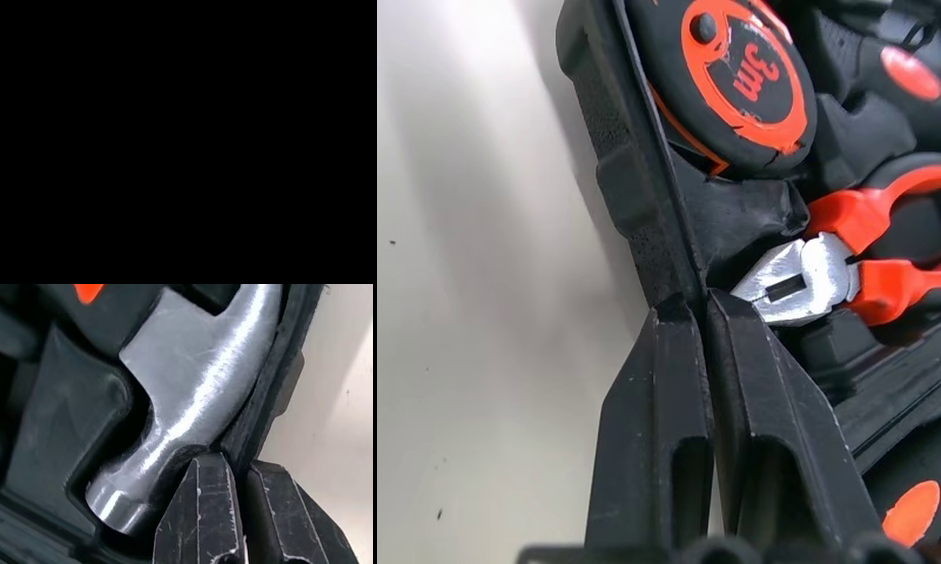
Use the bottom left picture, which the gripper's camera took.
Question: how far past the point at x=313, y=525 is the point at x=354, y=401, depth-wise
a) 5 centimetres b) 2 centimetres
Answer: a)

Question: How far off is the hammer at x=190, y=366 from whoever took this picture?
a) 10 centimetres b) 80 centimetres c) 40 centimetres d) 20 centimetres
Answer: a)

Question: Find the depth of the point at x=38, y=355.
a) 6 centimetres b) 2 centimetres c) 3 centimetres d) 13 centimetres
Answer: d)

